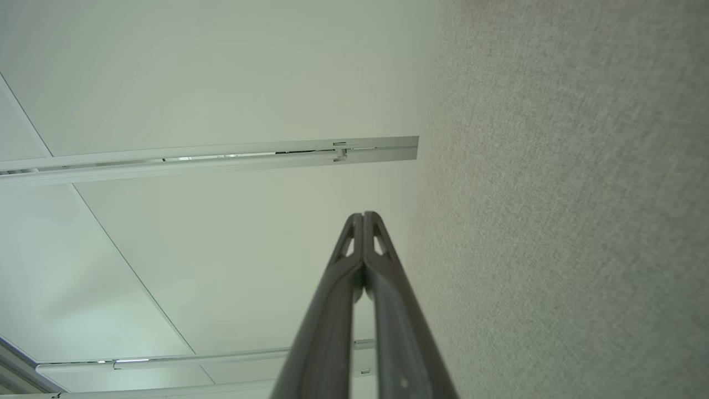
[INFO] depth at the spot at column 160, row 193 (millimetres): 694
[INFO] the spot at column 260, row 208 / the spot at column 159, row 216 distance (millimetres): 266
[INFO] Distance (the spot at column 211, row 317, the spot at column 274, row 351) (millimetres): 306
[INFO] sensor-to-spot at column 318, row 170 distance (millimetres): 729
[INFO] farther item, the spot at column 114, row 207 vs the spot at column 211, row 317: spot at column 211, row 317
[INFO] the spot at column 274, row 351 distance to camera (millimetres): 1102
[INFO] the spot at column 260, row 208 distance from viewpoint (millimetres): 758
